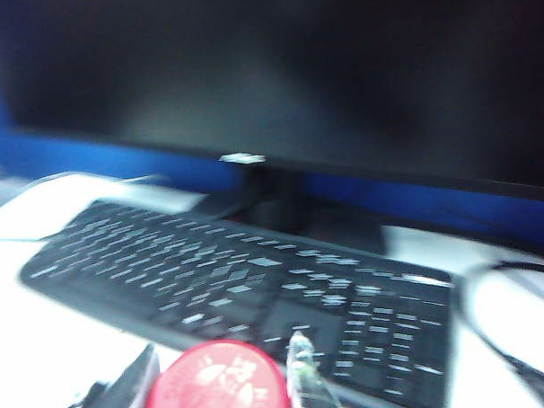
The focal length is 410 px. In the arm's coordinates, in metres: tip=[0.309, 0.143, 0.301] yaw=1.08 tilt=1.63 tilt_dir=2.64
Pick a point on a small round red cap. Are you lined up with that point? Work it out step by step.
Small round red cap: at (218, 376)
Going straight down, the gripper lands at: (223, 349)
Offset right in the image: about -0.001 m
Offset up in the image: about -0.009 m
Image right, in the arm's axes = (cos(yaw), sin(yaw)) = (cos(1.08), sin(1.08)) = (0.471, 0.882)
Image up, in the arm's axes = (-sin(yaw), cos(yaw)) = (-0.882, 0.471)
Move = offset right * image right + offset up * image up = -0.001 * (0.471, 0.882) + (-0.009) * (-0.882, 0.471) = (0.007, -0.005) m
Target = tip + move = (0.309, 0.143) + (0.007, -0.005) = (0.316, 0.138) m
Length of the move = sqrt(0.007^2 + (-0.005)^2) = 0.009 m
Lined up (within 0.02 m)? 0.009 < 0.02, so yes
